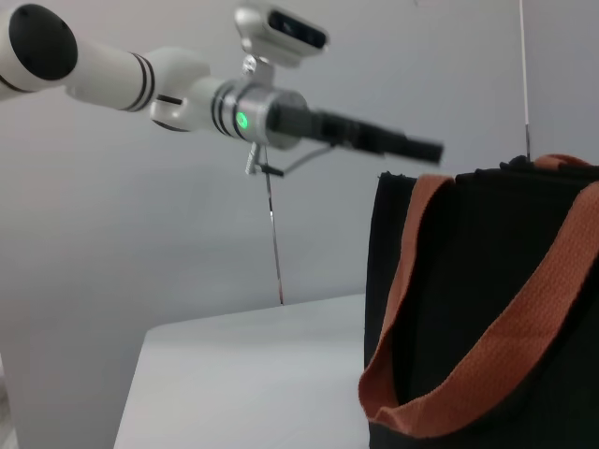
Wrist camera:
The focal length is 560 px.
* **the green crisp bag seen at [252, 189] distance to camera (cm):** no green crisp bag in view
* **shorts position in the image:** shorts not found
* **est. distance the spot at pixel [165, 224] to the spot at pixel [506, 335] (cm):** 65.0
